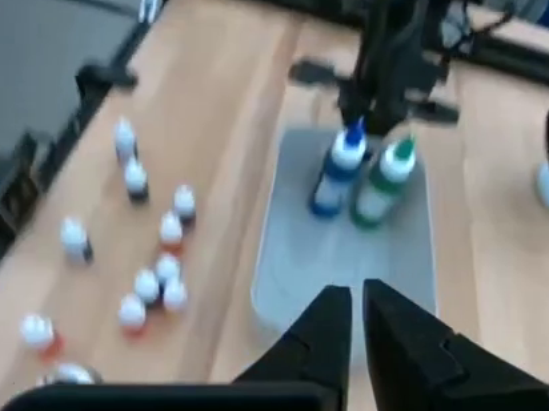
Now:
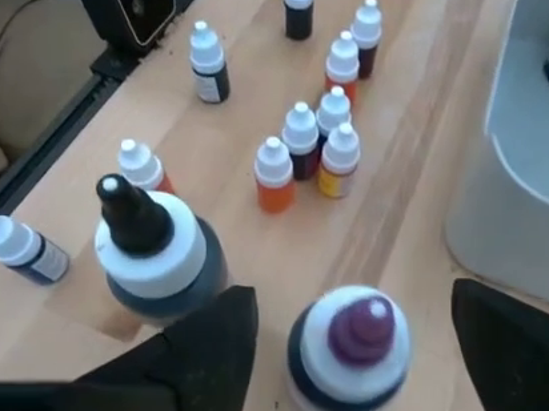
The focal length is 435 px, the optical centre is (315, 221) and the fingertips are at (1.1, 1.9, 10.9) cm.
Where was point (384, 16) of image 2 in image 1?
[196, 190]
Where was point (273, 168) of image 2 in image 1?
[132, 319]
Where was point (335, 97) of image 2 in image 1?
[167, 261]
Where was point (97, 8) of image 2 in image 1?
out of view
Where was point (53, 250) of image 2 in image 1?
out of view
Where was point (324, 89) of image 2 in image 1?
[160, 253]
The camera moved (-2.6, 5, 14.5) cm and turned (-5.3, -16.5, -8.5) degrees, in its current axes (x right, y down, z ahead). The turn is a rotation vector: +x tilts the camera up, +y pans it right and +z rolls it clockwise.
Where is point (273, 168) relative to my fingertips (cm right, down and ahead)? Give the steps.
In image 1: (132, 319)
Lens distortion: small
With the camera's turn undone = (132, 319) rotated by (5.3, 16.5, 8.5) degrees = (260, 255)
Parallax in y = 255 - 168 = 87 px
Pixels from centre = 255 - 221 = 34 px
Depth = (focal length * move down - pixels from centre * move ahead) / parallax = (435 * 5 - 34 * 14.5) / 87 = (2175 - 493) / 87 = 1682 / 87 = 19.3 cm
Right of the camera = (x - centre x) * depth / focal length = (273 - 315) * 19.3 / 435 = -1.9 cm
Down from the camera = (y - centre y) * depth / focal length = (168 - 221) * 19.3 / 435 = -2.4 cm
From the fingertips = (right, down, depth) - fingertips = (-1.9, -2.4, 19.3) - (1.1, 1.9, 10.9) = (-3.0, -4.3, 8.4) cm
Between the fingers? no
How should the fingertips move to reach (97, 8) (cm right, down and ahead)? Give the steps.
In image 1: out of view, so can't triangulate
Depth ≈ 23.8 cm
Right of the camera ≈ -12.0 cm
Down from the camera ≈ -11.8 cm
From the fingertips = (right, down, depth) - fingertips = (-12.0, -11.8, 23.8) - (1.1, 1.9, 10.9) = (-13.1, -13.7, 12.9) cm
Between the fingers? no
